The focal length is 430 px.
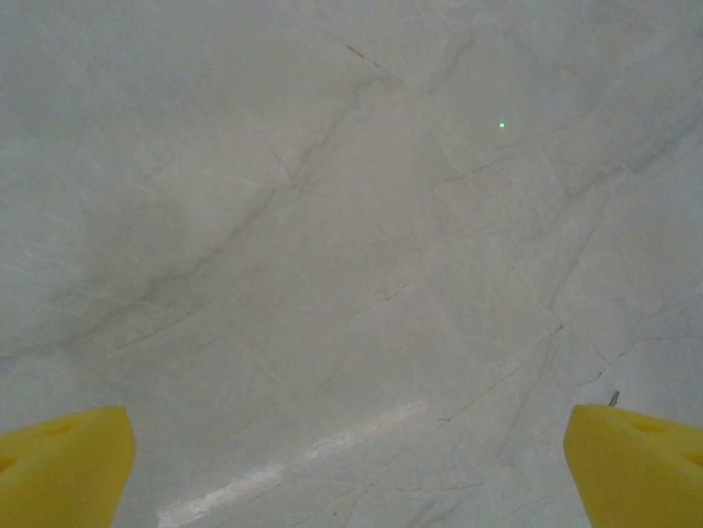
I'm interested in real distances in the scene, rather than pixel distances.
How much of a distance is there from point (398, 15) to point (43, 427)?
209 millimetres

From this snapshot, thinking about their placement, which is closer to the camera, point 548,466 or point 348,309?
point 348,309

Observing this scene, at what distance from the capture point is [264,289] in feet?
0.613

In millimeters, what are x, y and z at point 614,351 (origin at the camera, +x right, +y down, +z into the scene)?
(184, 59, 292)

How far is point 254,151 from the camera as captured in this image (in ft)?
0.591

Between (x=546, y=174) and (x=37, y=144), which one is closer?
(x=37, y=144)

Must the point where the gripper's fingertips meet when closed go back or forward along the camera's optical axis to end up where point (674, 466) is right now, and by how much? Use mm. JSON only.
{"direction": "back", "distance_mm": 28}

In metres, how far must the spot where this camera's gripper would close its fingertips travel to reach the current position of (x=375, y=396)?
0.127

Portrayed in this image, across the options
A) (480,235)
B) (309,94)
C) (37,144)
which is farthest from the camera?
(480,235)

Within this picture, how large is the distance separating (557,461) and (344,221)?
0.701ft

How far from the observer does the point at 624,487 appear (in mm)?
76

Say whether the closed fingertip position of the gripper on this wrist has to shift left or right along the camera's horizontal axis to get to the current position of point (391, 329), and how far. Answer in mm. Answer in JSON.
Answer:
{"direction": "right", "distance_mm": 22}

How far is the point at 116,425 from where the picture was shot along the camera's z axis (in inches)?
3.49

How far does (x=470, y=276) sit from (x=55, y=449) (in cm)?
20.1

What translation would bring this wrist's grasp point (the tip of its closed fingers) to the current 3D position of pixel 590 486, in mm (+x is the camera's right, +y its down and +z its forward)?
(49, 9, -7)

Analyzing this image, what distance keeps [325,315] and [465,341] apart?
0.085 meters

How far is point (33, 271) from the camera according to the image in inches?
5.96

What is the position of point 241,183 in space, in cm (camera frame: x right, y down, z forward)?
(-4.3, -3.4, 17.9)

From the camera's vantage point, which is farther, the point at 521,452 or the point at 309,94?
the point at 521,452

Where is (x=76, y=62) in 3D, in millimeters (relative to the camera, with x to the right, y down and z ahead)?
(-96, -72, 152)

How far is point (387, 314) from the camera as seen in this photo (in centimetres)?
21.4

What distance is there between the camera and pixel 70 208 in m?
0.155

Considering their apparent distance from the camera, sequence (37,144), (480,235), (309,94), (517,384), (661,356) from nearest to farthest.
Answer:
(37,144) → (309,94) → (480,235) → (517,384) → (661,356)

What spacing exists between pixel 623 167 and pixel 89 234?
0.307 m

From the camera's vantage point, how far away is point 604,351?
28.8 cm

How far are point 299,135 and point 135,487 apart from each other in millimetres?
160

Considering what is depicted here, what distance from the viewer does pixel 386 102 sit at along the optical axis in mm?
204
